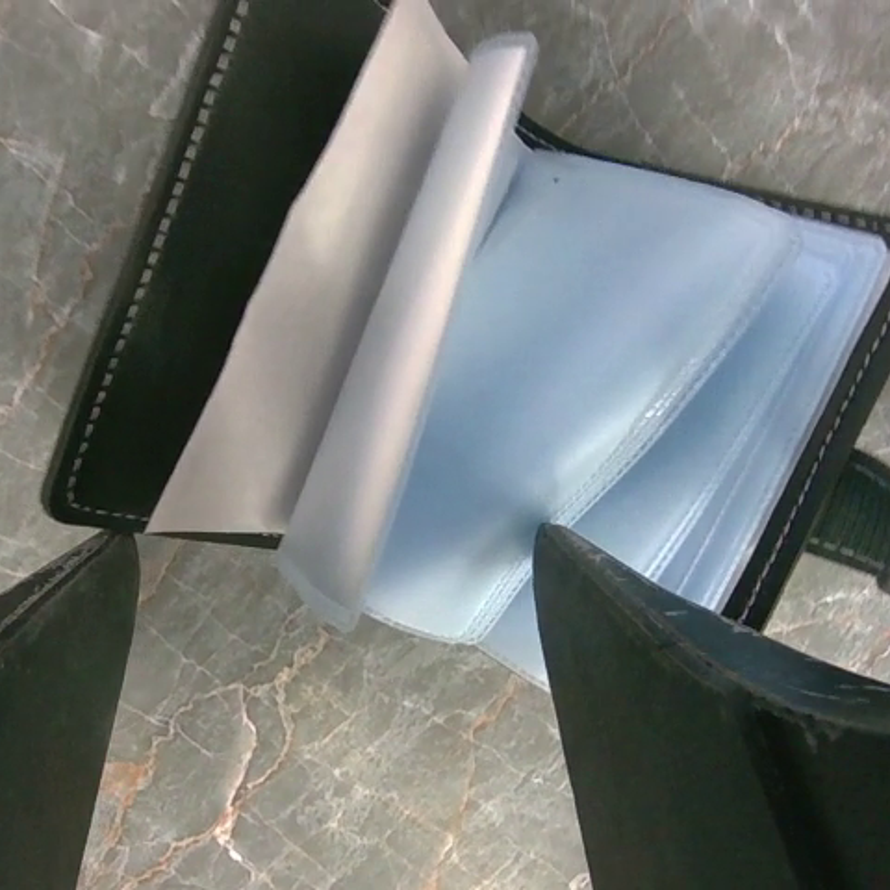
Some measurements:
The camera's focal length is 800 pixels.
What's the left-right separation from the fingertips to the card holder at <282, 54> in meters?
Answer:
Left by 0.007 metres
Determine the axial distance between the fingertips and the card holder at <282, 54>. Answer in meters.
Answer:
~0.047 metres
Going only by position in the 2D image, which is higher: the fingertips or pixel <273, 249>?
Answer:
Pixel <273, 249>
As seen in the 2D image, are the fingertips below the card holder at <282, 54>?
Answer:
Yes
